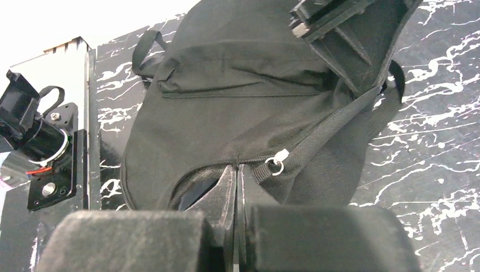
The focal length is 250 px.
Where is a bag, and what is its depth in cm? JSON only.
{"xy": [252, 102], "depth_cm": 34.5}
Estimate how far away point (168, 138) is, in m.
0.348
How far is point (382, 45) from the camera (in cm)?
17.1
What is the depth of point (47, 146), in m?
0.373
